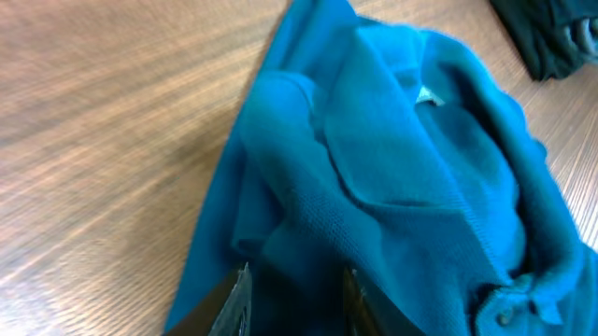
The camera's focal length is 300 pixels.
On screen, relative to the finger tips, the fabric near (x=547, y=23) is higher.
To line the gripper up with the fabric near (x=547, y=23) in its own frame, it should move 11.7 inches right and 2.8 inches up.
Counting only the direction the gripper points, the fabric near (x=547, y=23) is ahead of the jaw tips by 13.0 inches.
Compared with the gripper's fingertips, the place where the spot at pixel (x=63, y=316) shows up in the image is lower.
